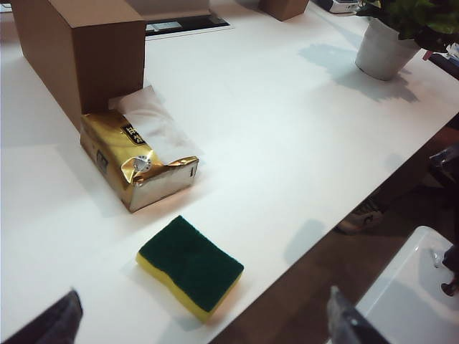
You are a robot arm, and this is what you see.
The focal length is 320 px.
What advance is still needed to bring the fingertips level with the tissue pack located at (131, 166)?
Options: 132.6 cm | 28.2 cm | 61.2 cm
28.2 cm
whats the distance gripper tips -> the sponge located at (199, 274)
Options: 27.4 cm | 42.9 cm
27.4 cm
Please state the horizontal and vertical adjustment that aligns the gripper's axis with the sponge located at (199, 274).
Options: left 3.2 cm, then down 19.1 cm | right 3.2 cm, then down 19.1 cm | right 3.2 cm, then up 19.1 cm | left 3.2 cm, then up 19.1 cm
left 3.2 cm, then down 19.1 cm
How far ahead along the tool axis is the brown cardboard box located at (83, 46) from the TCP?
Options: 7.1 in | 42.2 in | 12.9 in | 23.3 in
12.9 in
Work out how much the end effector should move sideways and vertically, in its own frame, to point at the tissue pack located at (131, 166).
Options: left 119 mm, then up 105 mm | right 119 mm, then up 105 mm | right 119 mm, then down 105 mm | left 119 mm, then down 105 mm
left 119 mm, then down 105 mm
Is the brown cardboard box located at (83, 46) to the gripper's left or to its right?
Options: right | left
left
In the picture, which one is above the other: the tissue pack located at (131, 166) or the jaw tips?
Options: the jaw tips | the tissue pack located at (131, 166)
the tissue pack located at (131, 166)
